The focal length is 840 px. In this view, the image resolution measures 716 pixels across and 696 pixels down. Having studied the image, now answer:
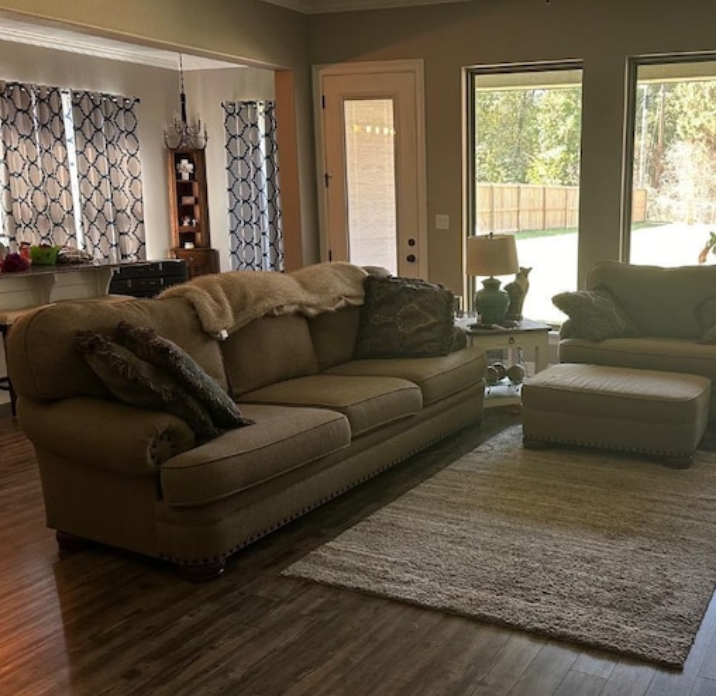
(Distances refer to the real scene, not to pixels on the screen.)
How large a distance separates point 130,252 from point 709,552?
22.8ft

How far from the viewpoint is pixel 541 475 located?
13.7ft

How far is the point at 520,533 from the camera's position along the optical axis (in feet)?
11.4

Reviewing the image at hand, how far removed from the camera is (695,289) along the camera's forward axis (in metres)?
5.35

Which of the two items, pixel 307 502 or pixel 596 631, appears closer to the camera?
pixel 596 631

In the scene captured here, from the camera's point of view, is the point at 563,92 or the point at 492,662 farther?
the point at 563,92

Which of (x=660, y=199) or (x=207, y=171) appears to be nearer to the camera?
(x=660, y=199)

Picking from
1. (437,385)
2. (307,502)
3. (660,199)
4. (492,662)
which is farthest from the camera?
(660,199)

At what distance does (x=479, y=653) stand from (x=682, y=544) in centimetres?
117

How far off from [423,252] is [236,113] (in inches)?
138

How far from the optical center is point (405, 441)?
432 cm

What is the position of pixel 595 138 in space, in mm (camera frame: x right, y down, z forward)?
(1727, -1522, 6046)

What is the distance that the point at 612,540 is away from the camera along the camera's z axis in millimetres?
3379

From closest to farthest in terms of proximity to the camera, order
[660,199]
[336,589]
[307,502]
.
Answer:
[336,589], [307,502], [660,199]

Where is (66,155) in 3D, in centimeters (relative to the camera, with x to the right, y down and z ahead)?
(-275, -182, 809)

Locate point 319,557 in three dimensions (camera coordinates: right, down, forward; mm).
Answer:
(-152, 825, 3331)

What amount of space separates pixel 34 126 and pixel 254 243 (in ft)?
8.31

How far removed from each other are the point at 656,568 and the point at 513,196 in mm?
4000

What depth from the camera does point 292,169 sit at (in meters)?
6.90

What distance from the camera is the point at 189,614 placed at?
295 cm

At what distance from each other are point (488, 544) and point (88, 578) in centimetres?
156

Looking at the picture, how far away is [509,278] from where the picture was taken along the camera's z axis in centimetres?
716

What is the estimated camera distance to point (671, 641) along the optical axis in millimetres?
2607
